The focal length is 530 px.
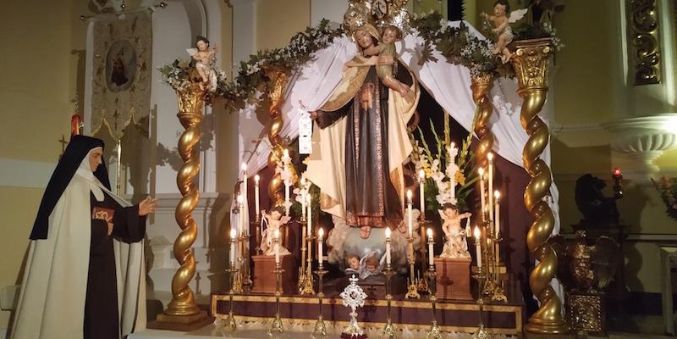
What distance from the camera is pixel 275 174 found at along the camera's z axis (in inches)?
180

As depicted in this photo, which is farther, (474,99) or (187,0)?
(187,0)

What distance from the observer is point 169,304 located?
405 centimetres

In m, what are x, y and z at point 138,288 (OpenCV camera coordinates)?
(-1.53, 0.91, 4.07)

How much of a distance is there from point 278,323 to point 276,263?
409 millimetres

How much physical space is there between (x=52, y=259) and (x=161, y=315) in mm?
860

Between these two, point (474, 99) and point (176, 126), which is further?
point (176, 126)

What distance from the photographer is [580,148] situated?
6.25m

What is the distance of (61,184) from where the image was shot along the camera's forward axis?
3766 millimetres

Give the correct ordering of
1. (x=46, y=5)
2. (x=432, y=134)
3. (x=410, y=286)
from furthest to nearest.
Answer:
(x=46, y=5) → (x=432, y=134) → (x=410, y=286)

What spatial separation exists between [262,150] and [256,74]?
66cm

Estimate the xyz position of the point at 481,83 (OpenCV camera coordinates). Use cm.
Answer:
(107, -64, 400)

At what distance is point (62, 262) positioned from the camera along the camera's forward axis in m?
3.68

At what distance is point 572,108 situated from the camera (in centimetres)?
641

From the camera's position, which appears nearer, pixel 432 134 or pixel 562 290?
pixel 562 290

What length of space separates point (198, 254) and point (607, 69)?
5055mm

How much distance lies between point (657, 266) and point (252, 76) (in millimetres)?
4639

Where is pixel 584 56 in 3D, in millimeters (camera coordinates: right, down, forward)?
(2956, -1358, 6418)

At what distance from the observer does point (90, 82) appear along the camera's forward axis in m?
5.49

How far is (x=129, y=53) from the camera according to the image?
5504mm

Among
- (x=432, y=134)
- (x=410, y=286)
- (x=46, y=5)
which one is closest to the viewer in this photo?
(x=410, y=286)

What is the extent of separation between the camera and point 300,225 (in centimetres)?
461

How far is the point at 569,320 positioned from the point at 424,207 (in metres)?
1.33
